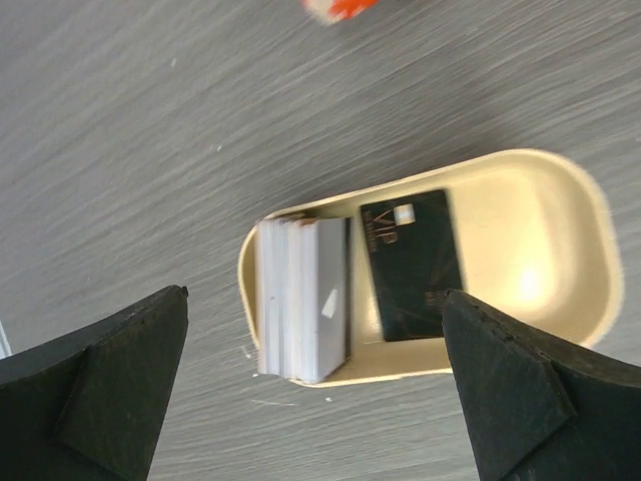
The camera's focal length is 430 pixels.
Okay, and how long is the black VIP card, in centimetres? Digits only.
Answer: 8.5
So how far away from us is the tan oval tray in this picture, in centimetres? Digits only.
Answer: 23.6
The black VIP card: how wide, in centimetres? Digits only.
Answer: 5.1
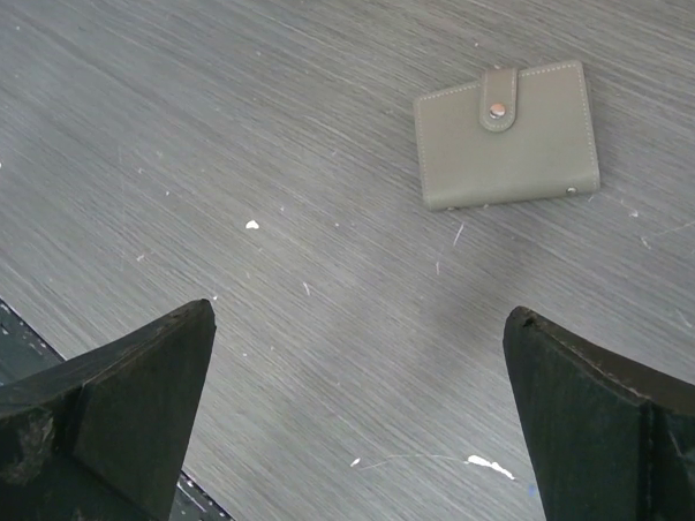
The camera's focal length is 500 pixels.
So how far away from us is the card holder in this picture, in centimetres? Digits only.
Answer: 30.1
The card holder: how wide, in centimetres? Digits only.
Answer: 10.3
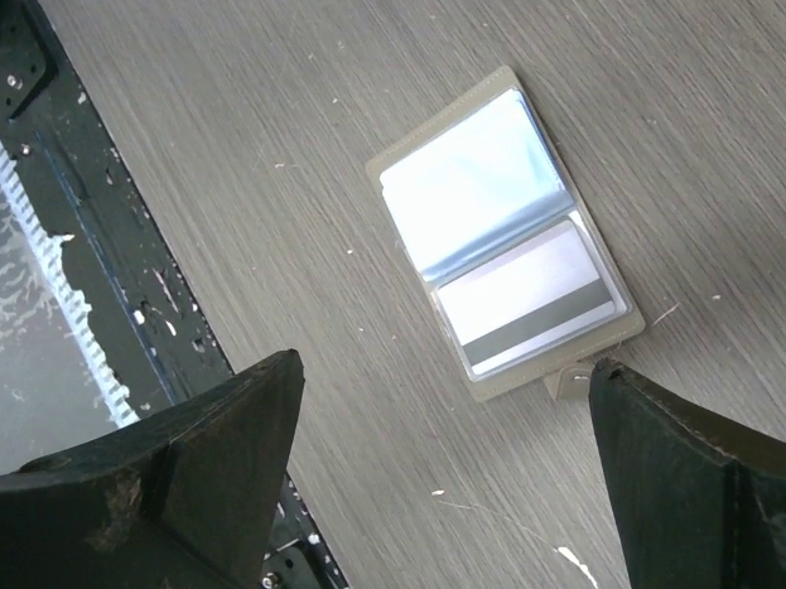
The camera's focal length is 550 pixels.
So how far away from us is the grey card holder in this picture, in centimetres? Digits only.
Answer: 29.3
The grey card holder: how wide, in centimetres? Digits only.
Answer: 9.8
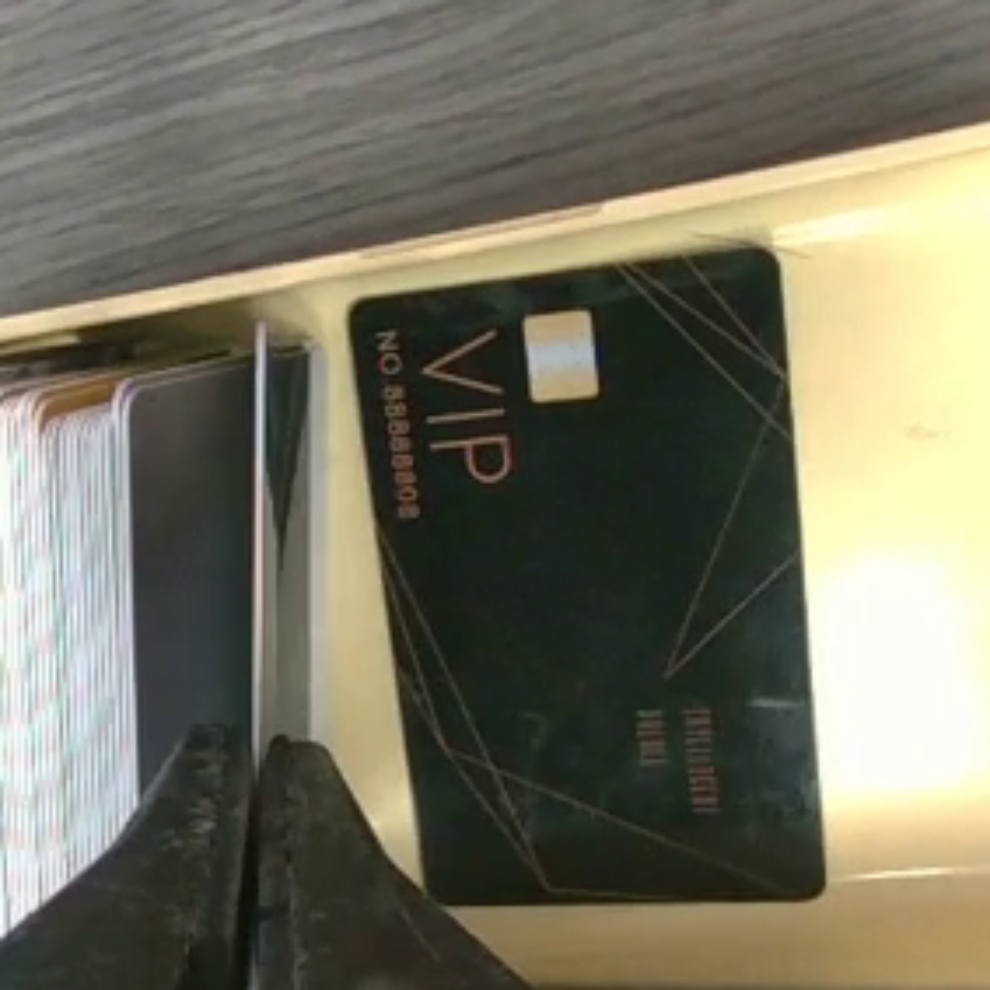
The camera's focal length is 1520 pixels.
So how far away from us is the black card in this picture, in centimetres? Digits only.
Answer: 18.9
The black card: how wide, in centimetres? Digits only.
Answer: 5.2
